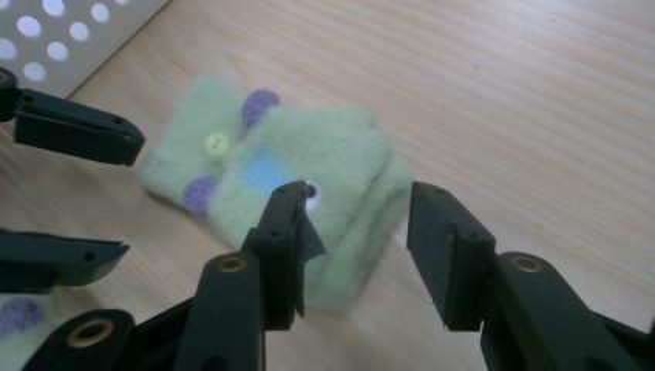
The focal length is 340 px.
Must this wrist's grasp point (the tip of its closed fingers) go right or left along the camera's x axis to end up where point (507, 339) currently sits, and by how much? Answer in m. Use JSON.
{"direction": "right", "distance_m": 0.025}

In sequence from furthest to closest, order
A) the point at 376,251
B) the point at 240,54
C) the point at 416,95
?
1. the point at 240,54
2. the point at 416,95
3. the point at 376,251

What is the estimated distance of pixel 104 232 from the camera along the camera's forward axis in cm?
15.8

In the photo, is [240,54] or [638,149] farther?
[240,54]

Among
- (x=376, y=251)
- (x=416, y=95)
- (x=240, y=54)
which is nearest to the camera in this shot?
(x=376, y=251)

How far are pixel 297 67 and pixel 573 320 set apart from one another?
0.16 metres

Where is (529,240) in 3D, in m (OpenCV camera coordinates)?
(0.081, 0.021, 0.133)

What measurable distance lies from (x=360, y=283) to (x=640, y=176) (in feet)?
0.40

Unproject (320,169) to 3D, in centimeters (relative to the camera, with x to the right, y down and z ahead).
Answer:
(-0.2, -0.7, 13.2)

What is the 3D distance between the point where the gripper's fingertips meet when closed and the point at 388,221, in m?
0.03

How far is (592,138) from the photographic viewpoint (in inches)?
5.66

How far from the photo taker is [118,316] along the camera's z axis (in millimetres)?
58

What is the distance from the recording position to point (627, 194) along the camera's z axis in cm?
13.4

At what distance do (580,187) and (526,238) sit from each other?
3.2 centimetres

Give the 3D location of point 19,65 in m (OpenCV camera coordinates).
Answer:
(-0.147, -0.058, 0.160)

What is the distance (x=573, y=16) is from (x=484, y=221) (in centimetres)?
12.0

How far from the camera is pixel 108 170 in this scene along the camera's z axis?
17.0cm

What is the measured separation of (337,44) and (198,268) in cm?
13.3

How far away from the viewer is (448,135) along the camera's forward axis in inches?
6.03

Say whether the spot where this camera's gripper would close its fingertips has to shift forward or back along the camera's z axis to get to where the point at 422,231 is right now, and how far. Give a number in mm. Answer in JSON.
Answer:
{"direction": "back", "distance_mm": 20}

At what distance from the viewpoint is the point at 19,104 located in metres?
0.13

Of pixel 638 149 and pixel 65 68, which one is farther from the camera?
pixel 65 68

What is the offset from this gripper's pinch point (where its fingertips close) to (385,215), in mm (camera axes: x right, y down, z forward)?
(15, 4, 23)

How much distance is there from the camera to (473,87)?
0.526ft

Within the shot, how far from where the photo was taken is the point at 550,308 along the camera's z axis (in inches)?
2.15

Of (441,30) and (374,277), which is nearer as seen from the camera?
(374,277)
